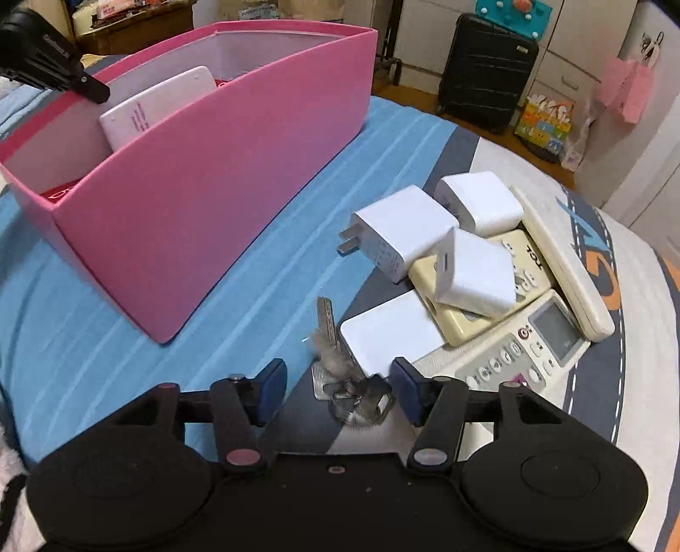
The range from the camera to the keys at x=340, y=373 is 6.2 inches.
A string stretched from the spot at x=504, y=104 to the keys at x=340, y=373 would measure 58.1 inches.
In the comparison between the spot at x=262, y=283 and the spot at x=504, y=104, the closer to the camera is the spot at x=262, y=283.
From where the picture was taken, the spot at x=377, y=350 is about 6.7 inches away.
